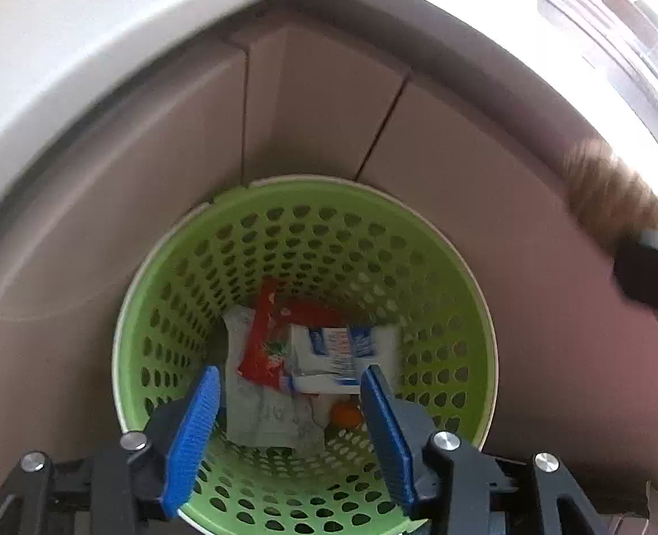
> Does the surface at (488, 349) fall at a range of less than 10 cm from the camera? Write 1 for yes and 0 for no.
0
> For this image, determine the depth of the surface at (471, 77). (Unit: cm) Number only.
14.6
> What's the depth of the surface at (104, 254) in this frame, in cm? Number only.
15.4
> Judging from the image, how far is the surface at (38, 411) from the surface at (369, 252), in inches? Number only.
11.2
